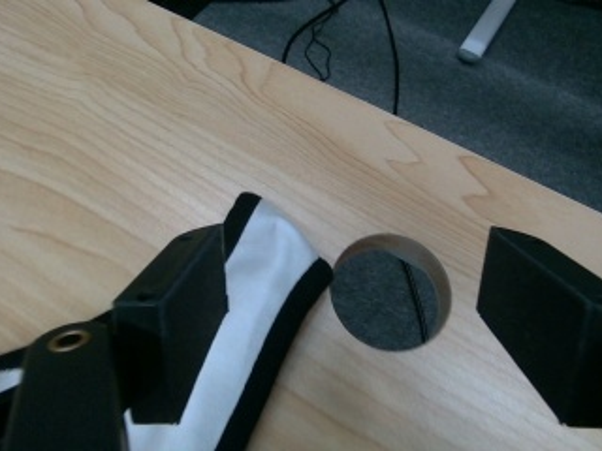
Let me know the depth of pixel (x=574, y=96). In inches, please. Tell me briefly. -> Approximately 46.4 inches.
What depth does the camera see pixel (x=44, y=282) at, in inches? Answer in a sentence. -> It's roughly 6.5 inches from the lens.
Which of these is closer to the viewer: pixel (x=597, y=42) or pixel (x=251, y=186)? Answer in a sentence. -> Pixel (x=251, y=186) sits closer.
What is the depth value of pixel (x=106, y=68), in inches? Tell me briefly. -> 8.6 inches, roughly.
